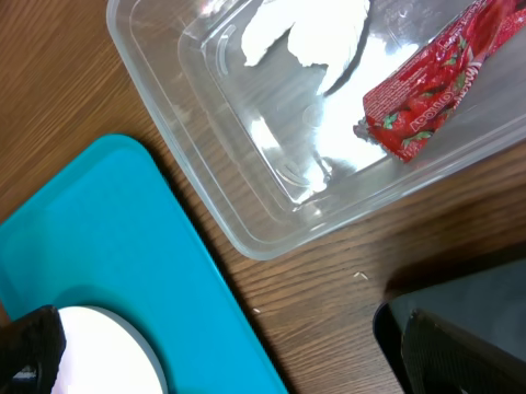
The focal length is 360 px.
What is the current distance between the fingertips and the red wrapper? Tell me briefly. Around 188mm, I'd say.
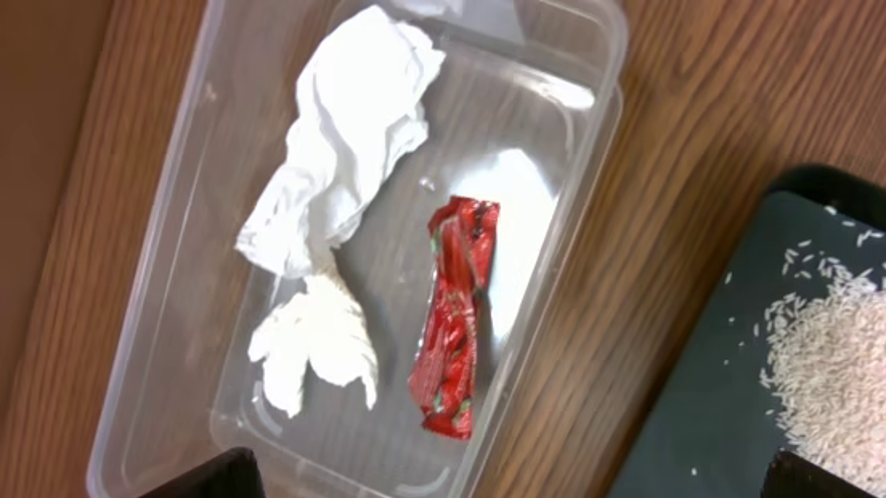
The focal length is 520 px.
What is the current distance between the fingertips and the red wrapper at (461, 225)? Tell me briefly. Around 223mm, I'd say.
